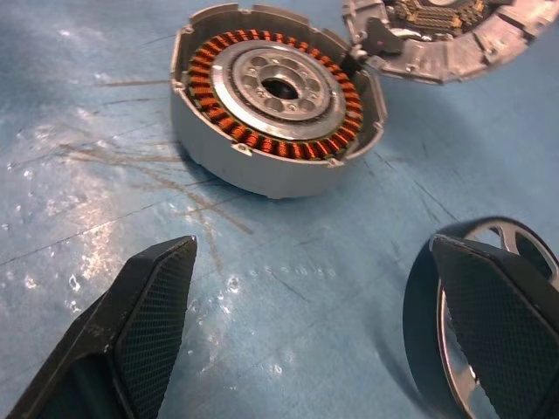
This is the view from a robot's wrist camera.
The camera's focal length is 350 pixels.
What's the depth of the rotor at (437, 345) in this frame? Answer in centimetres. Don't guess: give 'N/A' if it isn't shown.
10.6cm
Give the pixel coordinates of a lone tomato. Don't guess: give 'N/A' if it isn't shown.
N/A
